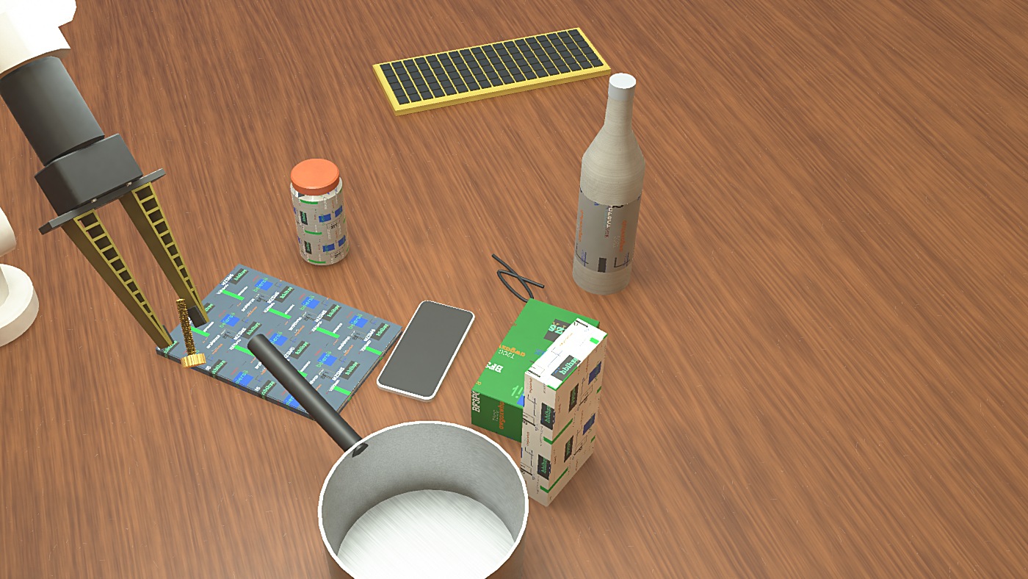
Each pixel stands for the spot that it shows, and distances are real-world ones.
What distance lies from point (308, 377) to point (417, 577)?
0.976 feet

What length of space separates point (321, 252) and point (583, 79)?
57.5 centimetres

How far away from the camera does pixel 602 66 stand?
1.78m

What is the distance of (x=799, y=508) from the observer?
47.53 inches

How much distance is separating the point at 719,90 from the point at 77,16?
1078 mm

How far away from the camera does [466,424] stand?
1.28 meters

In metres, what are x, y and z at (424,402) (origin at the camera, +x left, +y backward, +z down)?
(0.105, -1.300, 0.131)

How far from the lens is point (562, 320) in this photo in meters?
1.31

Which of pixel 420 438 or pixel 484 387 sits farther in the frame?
pixel 484 387

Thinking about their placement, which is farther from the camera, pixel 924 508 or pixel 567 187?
pixel 567 187

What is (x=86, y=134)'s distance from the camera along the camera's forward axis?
866 millimetres

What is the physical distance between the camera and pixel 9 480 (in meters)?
1.21

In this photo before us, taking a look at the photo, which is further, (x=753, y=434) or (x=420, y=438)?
(x=753, y=434)

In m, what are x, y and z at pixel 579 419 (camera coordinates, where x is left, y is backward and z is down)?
(-0.068, -1.161, 0.135)

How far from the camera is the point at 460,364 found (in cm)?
134.3

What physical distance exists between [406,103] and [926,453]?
899 mm

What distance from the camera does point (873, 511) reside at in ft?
3.96
